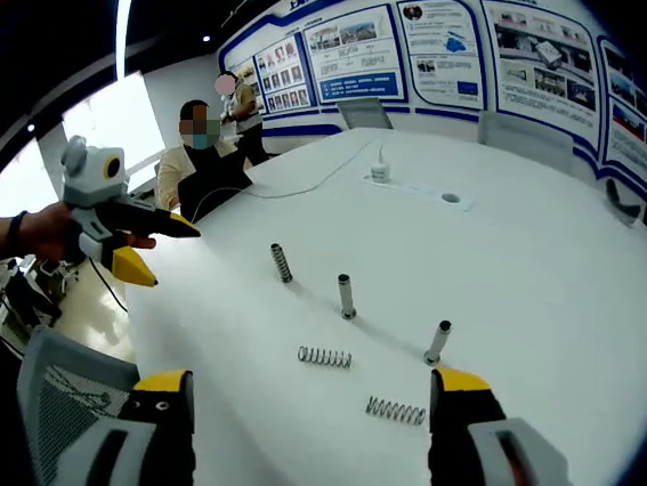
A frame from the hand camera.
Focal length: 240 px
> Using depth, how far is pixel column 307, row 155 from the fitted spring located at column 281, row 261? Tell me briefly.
Approximately 62 cm.
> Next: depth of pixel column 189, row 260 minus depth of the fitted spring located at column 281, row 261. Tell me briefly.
Close to 11 cm.
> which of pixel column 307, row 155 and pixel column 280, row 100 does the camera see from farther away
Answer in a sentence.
Pixel column 280, row 100 is further away.
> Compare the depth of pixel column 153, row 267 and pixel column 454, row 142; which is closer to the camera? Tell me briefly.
Closer: pixel column 153, row 267
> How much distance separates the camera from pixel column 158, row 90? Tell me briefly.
Estimated at 286 cm.
